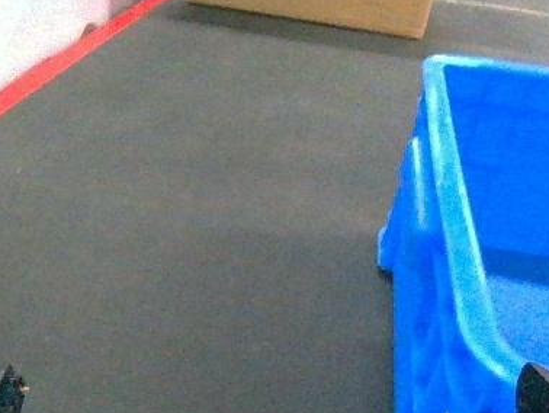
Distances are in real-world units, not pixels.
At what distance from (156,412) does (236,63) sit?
67.8 centimetres

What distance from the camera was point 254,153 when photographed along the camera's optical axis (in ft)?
2.284

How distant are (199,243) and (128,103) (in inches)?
12.88

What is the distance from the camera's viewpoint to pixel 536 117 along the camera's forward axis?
480 mm

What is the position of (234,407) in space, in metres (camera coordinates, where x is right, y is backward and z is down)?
(-0.026, -0.379, 0.133)

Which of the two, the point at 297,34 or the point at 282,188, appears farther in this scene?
the point at 297,34

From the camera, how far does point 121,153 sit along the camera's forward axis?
0.662m

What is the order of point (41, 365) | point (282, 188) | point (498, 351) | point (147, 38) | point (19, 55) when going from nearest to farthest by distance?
point (498, 351), point (41, 365), point (282, 188), point (19, 55), point (147, 38)

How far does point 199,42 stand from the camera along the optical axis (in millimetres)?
1011

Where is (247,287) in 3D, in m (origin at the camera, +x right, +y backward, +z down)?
(-0.022, -0.483, 0.067)

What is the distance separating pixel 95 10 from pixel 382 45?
1.668 ft

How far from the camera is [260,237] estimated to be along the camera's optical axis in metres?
0.547

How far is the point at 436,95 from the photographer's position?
41.4 cm

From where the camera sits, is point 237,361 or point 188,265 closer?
point 237,361

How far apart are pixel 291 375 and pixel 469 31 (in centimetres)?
99.9

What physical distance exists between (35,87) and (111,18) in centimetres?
34.8

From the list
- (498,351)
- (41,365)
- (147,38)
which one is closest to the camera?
(498,351)

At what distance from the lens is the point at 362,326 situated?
460mm

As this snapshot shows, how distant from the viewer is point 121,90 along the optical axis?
2.659ft

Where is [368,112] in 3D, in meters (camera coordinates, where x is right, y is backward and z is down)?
(0.126, -0.836, -0.127)

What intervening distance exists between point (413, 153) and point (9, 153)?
455 millimetres

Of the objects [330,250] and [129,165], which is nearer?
[330,250]

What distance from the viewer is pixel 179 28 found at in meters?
1.069
